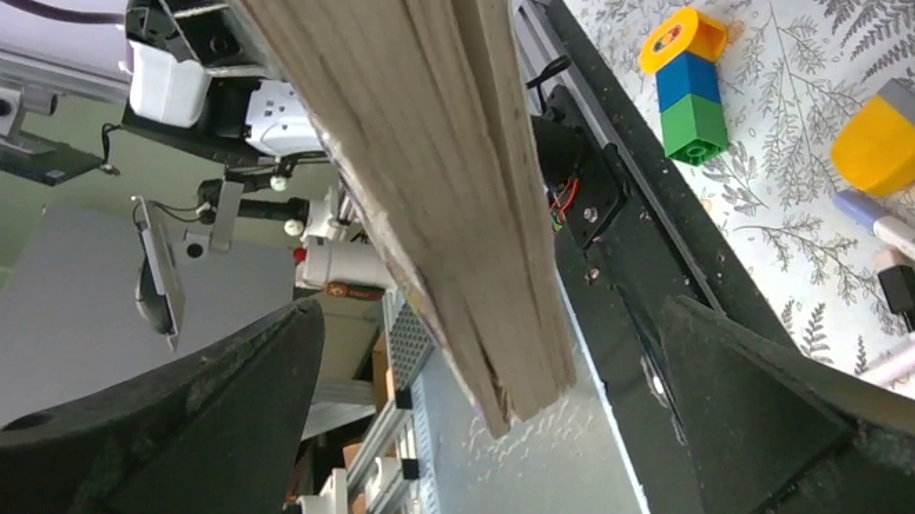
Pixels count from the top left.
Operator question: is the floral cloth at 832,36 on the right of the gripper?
yes
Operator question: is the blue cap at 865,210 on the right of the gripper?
yes
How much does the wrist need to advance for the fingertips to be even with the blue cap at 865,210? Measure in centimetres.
around 13.2 centimetres
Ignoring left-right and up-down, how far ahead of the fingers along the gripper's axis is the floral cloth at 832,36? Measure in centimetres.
around 25.0 centimetres
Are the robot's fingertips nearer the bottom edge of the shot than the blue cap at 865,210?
yes
